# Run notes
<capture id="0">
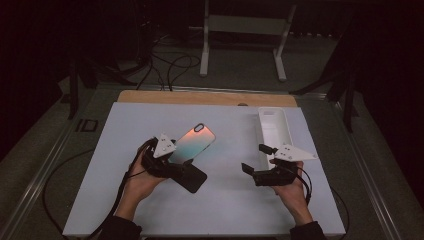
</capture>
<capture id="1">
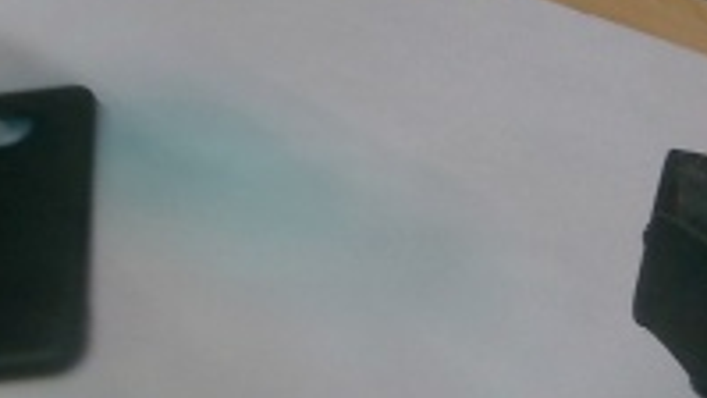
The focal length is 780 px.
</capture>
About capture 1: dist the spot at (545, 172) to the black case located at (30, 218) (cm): 21
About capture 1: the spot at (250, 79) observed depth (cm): 38
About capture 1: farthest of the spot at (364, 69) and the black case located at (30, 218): spot at (364, 69)
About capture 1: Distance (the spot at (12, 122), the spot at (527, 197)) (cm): 23
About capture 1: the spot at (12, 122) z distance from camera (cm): 34
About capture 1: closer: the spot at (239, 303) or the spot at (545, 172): spot at (239, 303)
